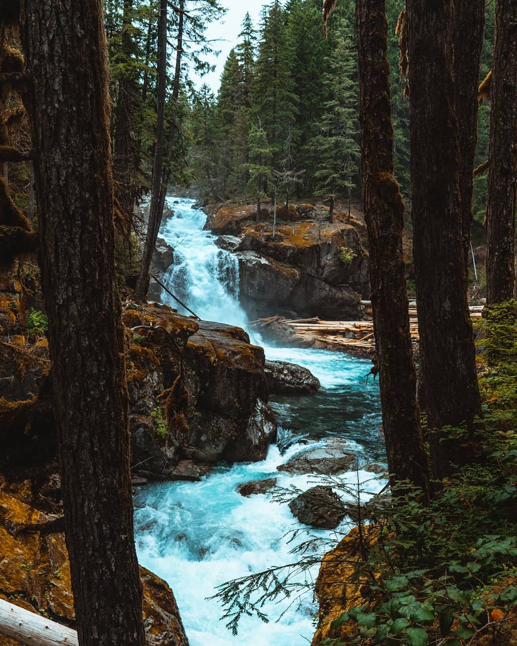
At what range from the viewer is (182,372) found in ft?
26.4

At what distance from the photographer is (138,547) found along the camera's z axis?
773 cm

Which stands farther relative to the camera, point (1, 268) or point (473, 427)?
point (473, 427)

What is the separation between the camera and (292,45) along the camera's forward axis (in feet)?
111

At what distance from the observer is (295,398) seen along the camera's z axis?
1518cm

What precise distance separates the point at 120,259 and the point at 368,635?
12014 millimetres

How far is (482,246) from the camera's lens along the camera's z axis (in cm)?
3155

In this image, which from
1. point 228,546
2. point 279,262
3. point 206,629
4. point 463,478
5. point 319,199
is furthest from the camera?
point 319,199

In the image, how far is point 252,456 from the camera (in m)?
10.8

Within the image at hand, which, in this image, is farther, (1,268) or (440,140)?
(440,140)

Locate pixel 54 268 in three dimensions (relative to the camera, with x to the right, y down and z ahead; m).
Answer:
(-1.09, -0.29, 2.52)

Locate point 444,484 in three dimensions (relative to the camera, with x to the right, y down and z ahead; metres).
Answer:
(1.44, 1.25, 3.66)

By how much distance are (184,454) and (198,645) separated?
14.3ft

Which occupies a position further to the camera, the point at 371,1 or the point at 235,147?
the point at 235,147

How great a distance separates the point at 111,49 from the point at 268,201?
21007 millimetres

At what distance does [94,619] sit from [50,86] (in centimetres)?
291

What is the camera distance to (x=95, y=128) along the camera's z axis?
253 cm

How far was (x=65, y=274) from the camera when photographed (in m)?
2.51

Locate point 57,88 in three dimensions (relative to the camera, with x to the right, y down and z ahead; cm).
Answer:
(-102, -119, 243)

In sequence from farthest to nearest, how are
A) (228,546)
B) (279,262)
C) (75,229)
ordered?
(279,262) → (228,546) → (75,229)

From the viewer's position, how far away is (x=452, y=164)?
3880 mm

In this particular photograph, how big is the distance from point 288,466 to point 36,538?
600cm

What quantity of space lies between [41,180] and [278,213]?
1189 inches
